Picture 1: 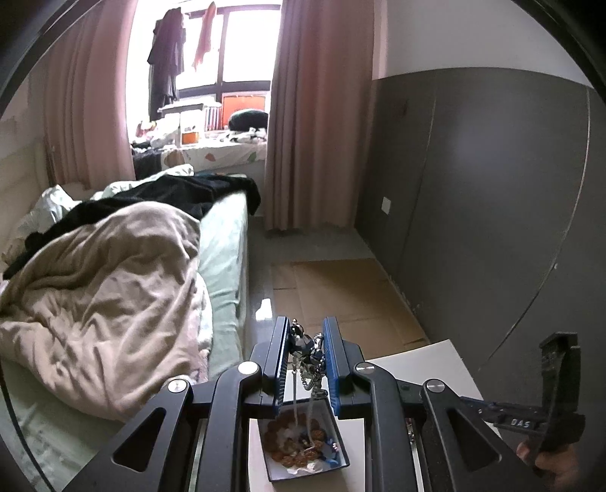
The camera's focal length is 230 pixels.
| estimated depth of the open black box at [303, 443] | 25.4 cm. |
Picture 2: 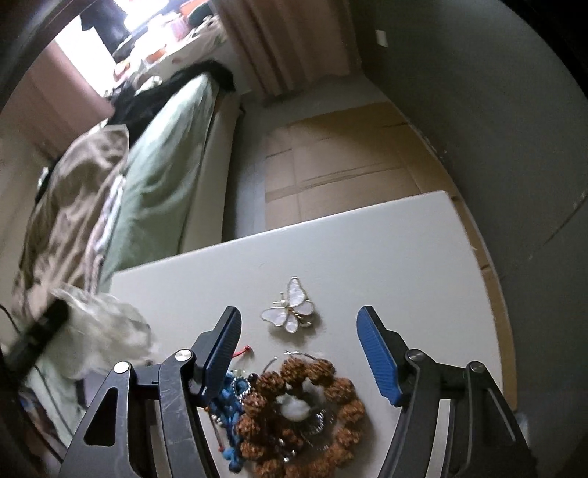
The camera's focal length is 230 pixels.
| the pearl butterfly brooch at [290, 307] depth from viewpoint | 16.8 cm. |
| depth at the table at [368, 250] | 16.7 cm. |
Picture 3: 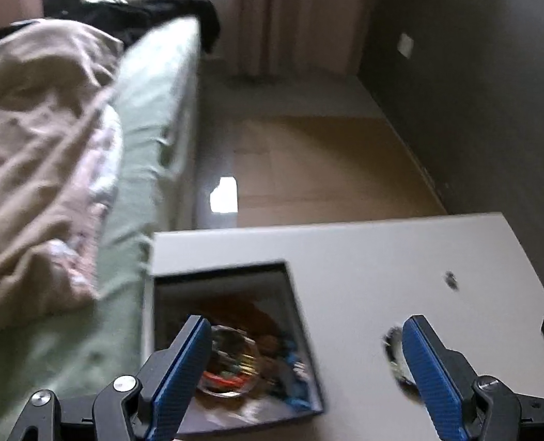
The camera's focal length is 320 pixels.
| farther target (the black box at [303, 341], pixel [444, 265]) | Pixel [444, 265]. |
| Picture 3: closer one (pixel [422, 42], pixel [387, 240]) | Pixel [387, 240]. |
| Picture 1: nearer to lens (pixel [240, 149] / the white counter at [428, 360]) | The white counter at [428, 360]. |
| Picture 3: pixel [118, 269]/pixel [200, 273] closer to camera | Pixel [200, 273]. |
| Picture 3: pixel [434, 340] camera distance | 8.9 cm. |
